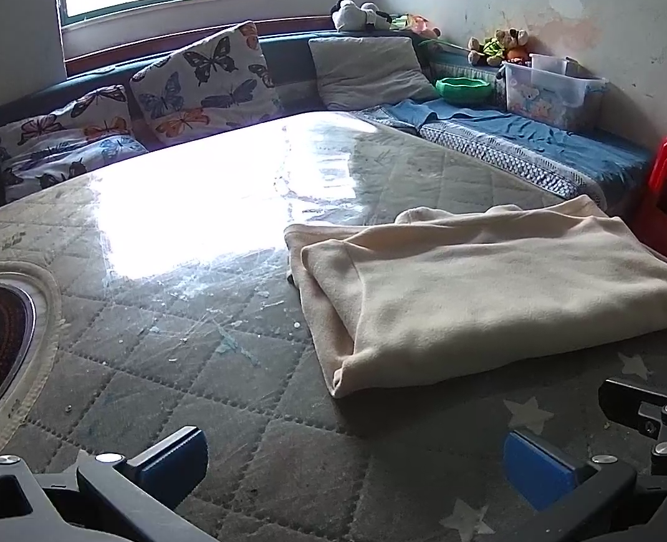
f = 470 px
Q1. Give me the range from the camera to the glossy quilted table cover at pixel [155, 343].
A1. Approx. 264 mm.

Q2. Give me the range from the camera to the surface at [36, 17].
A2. Approx. 1495 mm.

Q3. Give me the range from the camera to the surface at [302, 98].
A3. Approx. 2181 mm.

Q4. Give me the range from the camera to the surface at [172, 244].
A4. Approx. 374 mm.

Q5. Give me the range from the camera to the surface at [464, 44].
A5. Approx. 2385 mm.

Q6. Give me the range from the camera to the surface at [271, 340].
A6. Approx. 266 mm.

